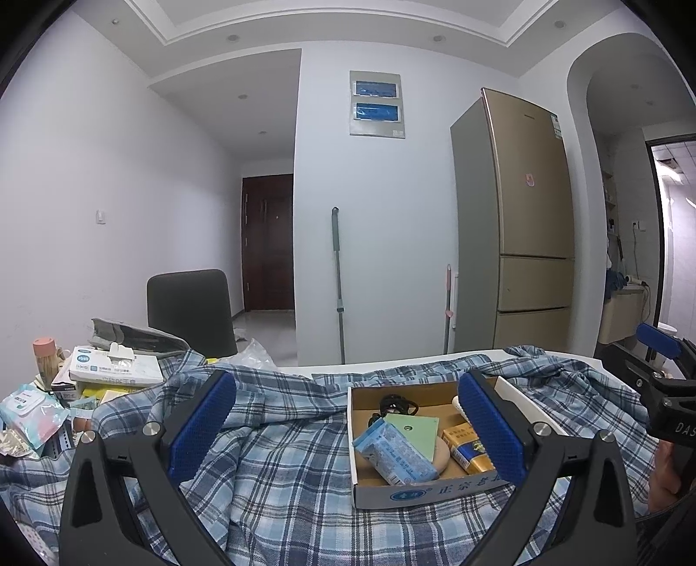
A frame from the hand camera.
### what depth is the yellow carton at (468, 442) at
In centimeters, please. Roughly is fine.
24 centimeters

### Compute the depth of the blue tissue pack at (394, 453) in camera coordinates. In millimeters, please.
206 millimeters

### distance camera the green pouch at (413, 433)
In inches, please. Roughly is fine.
10 inches

